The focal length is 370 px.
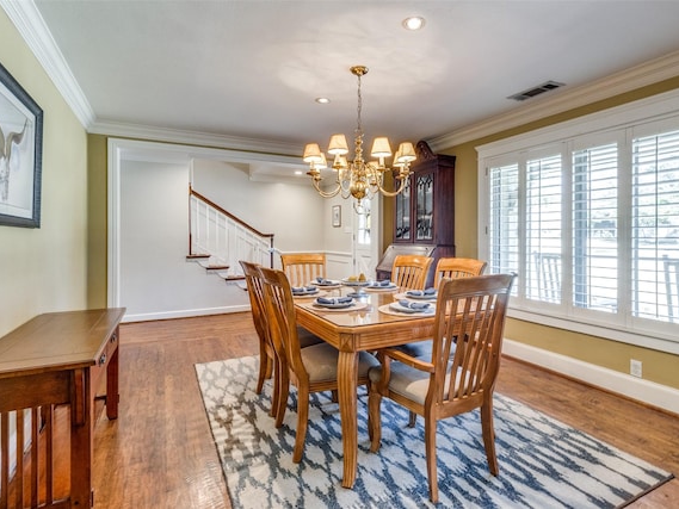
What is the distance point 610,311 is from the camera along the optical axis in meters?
3.00

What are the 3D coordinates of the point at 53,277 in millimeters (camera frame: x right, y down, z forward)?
(-2125, 168, 2757)

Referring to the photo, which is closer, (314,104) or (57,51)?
(57,51)

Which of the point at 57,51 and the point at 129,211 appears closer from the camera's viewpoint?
the point at 57,51

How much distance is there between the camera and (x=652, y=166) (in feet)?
8.95

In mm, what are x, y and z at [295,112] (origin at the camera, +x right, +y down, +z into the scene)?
(-433, -1397, 3656)

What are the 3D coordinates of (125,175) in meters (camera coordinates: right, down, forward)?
(-3.09, -1.14, 5.38)

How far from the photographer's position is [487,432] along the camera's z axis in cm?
188

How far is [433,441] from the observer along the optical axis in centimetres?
170

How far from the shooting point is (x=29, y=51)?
7.30 ft

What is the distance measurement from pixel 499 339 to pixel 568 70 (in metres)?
2.24

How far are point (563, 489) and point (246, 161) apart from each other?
14.5 ft

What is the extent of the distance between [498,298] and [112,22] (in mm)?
2642

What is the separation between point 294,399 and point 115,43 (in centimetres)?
274

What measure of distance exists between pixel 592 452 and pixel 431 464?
109cm

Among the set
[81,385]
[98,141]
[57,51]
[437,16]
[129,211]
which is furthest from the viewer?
[129,211]

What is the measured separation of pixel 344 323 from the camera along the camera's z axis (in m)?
1.82

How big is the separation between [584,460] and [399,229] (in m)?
3.39

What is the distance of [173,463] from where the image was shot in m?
2.01

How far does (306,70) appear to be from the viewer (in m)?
2.75

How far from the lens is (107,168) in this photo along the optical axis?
4075 millimetres

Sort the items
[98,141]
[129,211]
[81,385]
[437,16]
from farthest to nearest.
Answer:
[129,211], [98,141], [437,16], [81,385]

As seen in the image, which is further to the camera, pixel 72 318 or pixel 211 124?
pixel 211 124
